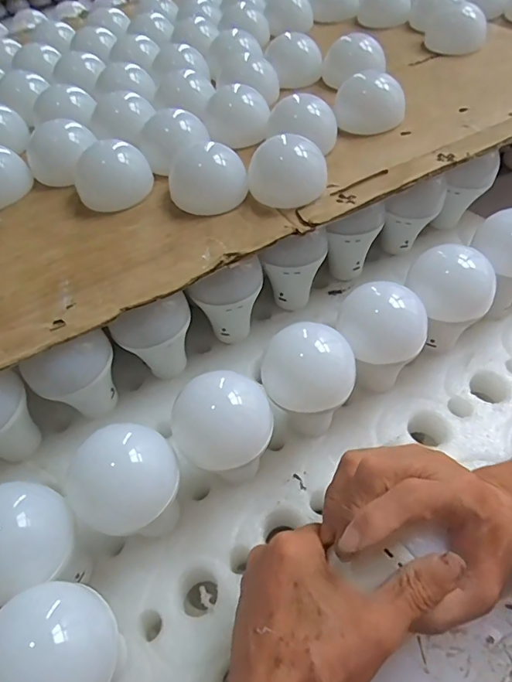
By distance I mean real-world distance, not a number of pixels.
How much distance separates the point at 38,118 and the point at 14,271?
209 mm

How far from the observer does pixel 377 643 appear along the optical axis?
22.1cm

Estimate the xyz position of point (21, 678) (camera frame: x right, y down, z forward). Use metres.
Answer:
(-0.110, 0.158, 0.225)

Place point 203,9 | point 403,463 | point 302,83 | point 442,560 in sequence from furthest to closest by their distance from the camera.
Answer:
point 203,9, point 302,83, point 403,463, point 442,560

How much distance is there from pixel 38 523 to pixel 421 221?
41.6cm

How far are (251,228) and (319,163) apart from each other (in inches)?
3.20

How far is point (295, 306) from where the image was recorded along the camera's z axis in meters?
0.485

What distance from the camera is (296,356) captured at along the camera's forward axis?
0.331m

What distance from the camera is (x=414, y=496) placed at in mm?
238

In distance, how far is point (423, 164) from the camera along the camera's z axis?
0.425m

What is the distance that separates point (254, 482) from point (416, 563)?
0.148 m

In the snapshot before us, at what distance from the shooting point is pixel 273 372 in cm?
32.9

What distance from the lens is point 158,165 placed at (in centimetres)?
42.9

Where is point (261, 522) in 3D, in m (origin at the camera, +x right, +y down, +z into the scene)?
(0.004, 0.131, 0.348)

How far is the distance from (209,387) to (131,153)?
227mm

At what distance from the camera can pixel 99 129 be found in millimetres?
455

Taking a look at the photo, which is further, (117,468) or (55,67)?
(55,67)

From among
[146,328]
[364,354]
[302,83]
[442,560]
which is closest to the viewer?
[442,560]

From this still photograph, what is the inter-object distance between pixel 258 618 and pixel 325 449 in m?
0.156

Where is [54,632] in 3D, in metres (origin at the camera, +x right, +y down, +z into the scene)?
(-0.100, 0.144, 0.237)

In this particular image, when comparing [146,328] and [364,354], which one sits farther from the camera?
[146,328]

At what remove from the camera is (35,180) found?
443 mm

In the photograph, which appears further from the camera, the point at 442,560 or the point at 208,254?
the point at 208,254
